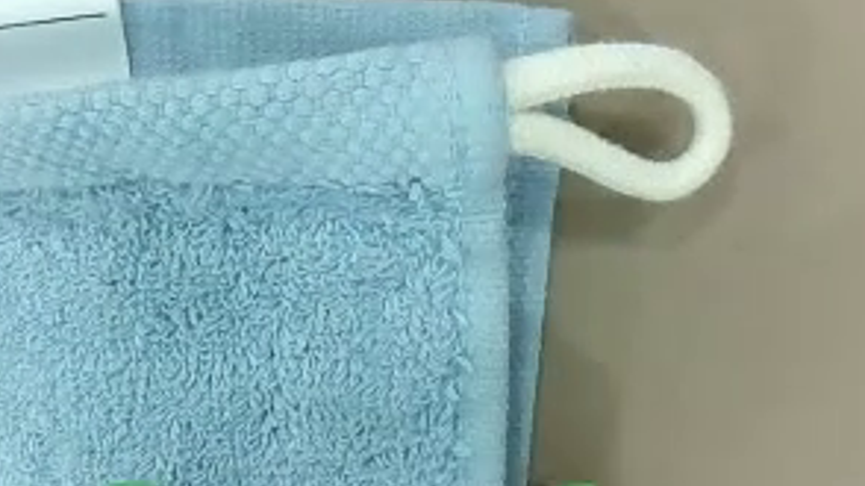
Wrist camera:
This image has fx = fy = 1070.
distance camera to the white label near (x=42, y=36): 6 inches
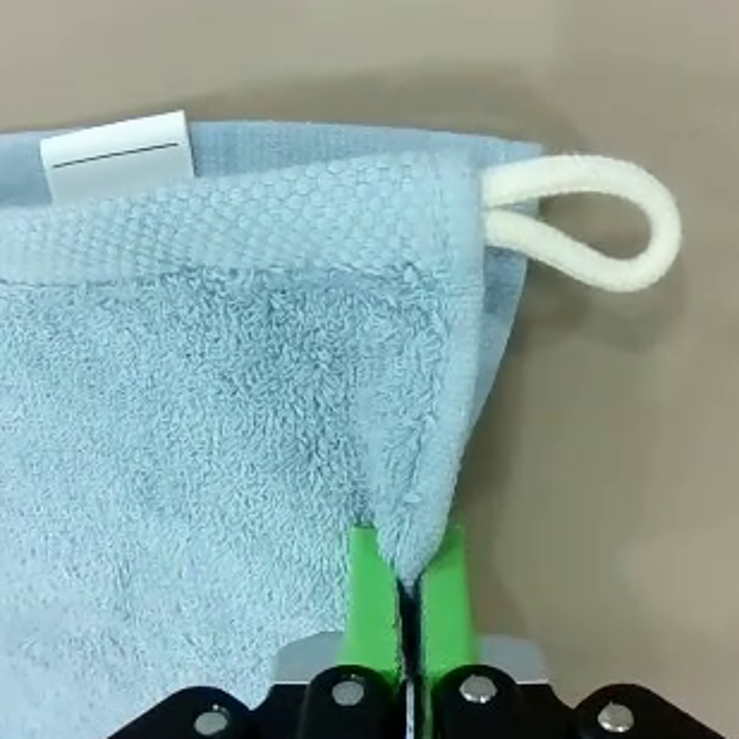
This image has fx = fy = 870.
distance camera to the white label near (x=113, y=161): 6 inches
